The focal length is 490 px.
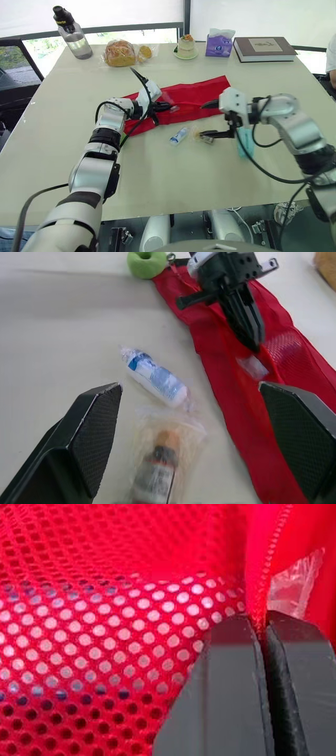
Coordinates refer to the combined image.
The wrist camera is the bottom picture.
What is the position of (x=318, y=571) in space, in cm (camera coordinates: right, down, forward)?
(4.0, -1.5, 12.5)

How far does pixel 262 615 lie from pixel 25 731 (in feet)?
0.178

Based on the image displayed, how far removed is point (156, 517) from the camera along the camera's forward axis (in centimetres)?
12.9

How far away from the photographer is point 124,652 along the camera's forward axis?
0.105m

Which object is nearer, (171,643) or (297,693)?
(297,693)

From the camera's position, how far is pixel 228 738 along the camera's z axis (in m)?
0.063

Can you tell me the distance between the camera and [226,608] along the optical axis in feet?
0.341

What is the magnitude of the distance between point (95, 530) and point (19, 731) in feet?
0.175

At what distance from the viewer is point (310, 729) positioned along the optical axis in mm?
61

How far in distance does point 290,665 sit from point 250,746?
0.014 m

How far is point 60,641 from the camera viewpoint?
0.108m

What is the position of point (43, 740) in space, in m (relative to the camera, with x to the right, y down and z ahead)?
(-0.025, 0.022, 0.104)

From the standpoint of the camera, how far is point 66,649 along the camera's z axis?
0.108 meters

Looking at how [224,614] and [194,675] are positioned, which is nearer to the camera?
[194,675]

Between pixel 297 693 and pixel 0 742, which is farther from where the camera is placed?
pixel 0 742

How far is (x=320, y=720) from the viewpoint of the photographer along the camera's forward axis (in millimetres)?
62

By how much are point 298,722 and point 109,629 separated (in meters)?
0.055
